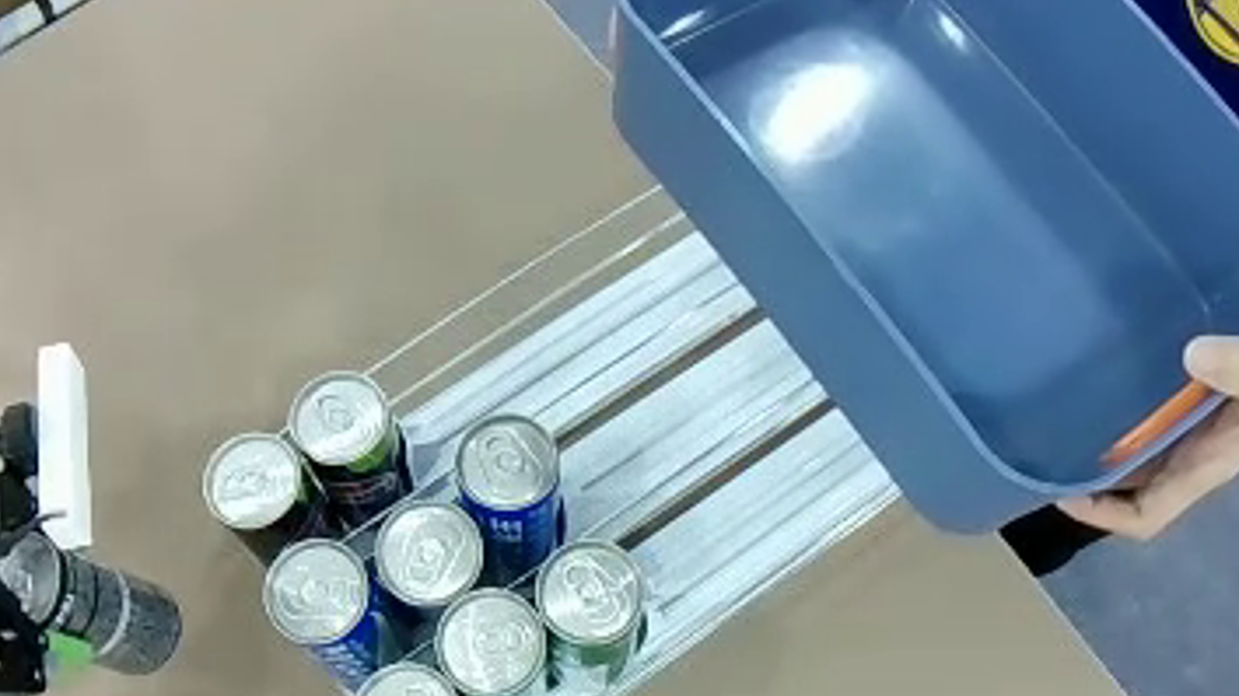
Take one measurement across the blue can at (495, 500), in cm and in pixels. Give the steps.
Physical span ≈ 4.6 cm
Opposite edges: (462, 503), (556, 495)
Span in the image = √((556 - 462)² + (503 - 495)²) = 94 px
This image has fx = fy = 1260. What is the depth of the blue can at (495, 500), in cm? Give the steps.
Distance from the camera = focal length × physical span / span in the image = 1260 × 4.6 / 94 = 61.7 cm
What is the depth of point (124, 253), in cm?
79.9
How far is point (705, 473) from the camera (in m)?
0.759
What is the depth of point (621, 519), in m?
0.748
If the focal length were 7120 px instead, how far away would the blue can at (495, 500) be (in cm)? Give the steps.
Distance from the camera = focal length × physical span / span in the image = 7120 × 4.6 / 94 = 348.4 cm
